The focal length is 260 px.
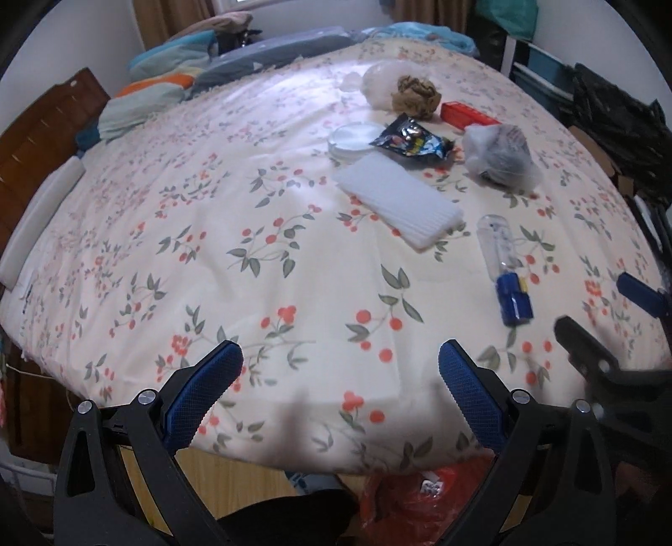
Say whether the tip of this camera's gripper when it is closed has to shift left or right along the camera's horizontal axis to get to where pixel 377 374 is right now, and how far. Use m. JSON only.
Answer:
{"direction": "right", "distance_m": 0.032}

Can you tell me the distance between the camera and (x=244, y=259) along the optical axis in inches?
9.58

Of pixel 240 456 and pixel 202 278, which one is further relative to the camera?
pixel 202 278

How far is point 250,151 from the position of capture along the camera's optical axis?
0.356m

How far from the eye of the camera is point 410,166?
0.942 ft

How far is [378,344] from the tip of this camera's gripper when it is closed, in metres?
0.066

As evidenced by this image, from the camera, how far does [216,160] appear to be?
362 millimetres

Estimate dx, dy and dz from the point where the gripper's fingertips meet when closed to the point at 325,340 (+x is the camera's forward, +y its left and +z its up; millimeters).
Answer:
(61, 6, -16)

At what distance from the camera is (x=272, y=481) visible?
0.556 meters

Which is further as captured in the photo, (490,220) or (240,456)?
(490,220)

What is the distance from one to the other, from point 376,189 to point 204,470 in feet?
2.974

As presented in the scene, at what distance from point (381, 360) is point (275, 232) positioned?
161 mm

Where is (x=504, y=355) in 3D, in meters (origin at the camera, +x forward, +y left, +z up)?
(0.163, -0.134, -0.064)

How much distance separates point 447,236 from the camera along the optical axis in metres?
0.227

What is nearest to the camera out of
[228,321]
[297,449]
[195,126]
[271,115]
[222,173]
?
[297,449]

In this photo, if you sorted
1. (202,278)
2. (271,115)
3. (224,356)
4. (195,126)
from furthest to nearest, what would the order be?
1. (195,126)
2. (271,115)
3. (202,278)
4. (224,356)

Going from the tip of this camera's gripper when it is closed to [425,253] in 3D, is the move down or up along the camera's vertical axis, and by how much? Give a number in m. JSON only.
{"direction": "up", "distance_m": 0.052}

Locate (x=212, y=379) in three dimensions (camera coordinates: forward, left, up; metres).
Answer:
(0.088, 0.048, -0.042)

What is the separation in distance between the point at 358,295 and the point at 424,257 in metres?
0.069

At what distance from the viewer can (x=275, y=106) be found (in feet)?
1.468

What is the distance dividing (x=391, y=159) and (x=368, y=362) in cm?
22.6

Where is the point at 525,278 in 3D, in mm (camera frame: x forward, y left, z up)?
(192, -179, -4)

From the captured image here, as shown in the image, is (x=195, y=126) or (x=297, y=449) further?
(x=195, y=126)

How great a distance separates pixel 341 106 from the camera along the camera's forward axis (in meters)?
0.400

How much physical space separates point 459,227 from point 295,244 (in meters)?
0.162

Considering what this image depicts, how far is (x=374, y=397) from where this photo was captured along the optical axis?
16.5 cm

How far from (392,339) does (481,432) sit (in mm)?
119
